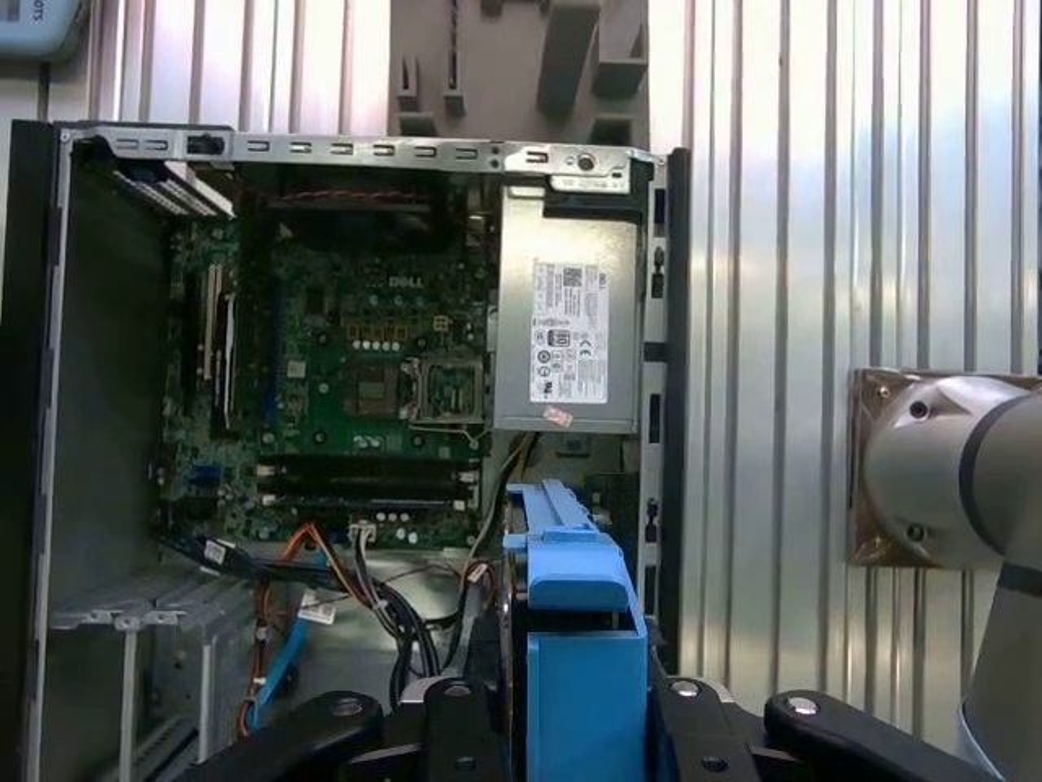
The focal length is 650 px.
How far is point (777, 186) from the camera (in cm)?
52.6
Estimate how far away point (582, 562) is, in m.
0.123
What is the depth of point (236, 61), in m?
0.517
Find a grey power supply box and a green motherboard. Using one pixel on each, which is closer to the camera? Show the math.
Grey power supply box: pixel (569, 326), depth ~ 35.8 cm
Green motherboard: pixel (350, 375), depth ~ 49.2 cm
Comparison: 35.8 < 49.2
Closer: grey power supply box
